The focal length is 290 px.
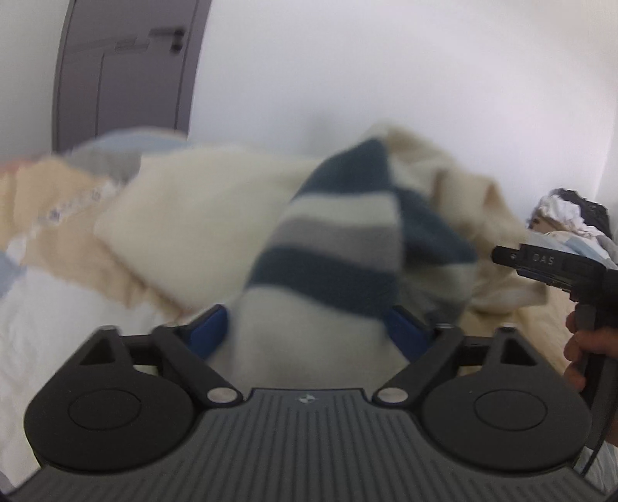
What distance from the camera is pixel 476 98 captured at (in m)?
0.93

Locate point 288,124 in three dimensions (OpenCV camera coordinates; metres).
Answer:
(-0.084, -0.461, 1.054)

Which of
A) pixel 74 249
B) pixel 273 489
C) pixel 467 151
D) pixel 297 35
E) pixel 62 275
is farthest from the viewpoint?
pixel 467 151

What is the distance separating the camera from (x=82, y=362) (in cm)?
6.3

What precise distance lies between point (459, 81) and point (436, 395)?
122.1 centimetres

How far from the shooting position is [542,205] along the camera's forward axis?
3.448 ft

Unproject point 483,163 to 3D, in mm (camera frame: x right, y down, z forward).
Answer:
(736, -345, 1052)

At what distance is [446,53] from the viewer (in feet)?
2.83

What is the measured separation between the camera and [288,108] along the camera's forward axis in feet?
3.37

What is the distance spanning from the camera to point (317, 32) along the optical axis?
2.889 feet

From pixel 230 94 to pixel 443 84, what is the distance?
84.0 centimetres

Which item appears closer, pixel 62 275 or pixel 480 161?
pixel 62 275

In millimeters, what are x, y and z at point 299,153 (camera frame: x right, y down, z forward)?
(-45, -353, 1100)

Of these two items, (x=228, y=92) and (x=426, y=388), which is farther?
(x=228, y=92)

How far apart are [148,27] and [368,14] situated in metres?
0.93

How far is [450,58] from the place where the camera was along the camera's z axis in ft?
2.86

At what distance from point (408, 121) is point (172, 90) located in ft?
3.19

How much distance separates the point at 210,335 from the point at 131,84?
1.38 m

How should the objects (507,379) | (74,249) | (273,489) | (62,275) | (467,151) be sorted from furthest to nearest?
(467,151) → (74,249) → (62,275) → (507,379) → (273,489)

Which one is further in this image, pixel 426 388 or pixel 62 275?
pixel 62 275

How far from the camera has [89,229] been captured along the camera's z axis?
0.23 meters

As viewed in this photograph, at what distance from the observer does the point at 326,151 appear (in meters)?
1.09

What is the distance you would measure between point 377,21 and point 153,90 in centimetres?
95.4
